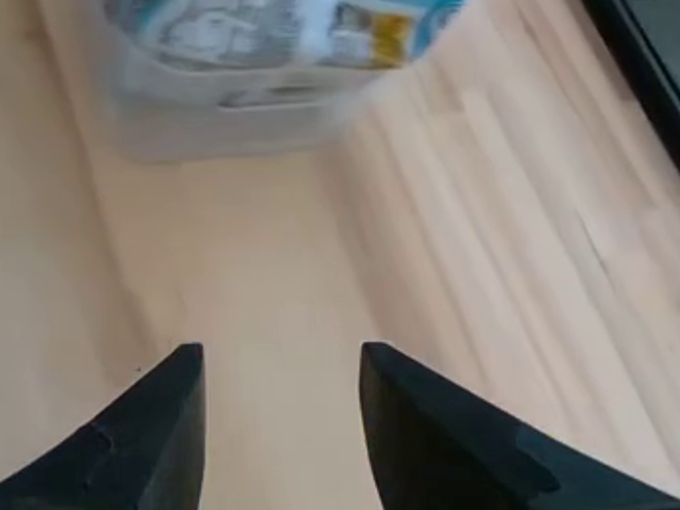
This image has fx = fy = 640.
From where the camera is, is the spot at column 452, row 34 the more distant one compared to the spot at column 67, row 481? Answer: Yes.
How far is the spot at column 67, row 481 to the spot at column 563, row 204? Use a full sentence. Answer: The direct distance between the spot at column 67, row 481 and the spot at column 563, row 204 works out to 0.393 m.
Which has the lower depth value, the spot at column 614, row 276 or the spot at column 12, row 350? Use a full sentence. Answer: Of the spot at column 614, row 276 and the spot at column 12, row 350, the lower depth value goes to the spot at column 12, row 350.
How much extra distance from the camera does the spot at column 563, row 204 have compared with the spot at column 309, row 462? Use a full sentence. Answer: The depth offset of the spot at column 563, row 204 relative to the spot at column 309, row 462 is 0.134 m.
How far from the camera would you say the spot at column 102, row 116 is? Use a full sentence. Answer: In camera coordinates, the spot at column 102, row 116 has a depth of 0.291 m.
